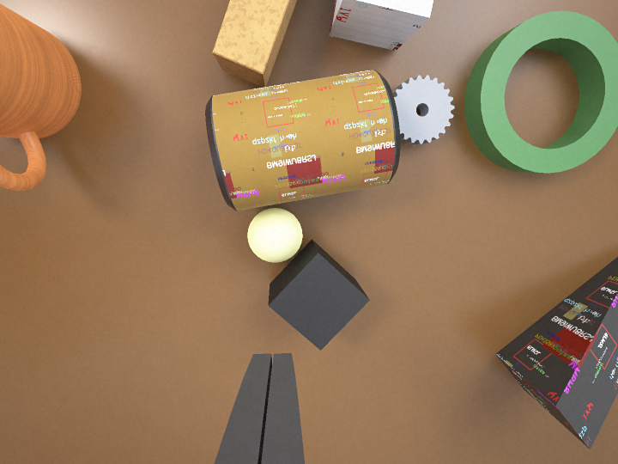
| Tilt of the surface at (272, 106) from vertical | 56 deg |
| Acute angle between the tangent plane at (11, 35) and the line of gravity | 0 deg |
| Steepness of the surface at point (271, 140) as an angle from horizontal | 3 deg |
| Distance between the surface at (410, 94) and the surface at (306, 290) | 16cm |
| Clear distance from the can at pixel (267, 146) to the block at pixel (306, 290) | 4cm |
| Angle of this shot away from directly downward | 11 deg |
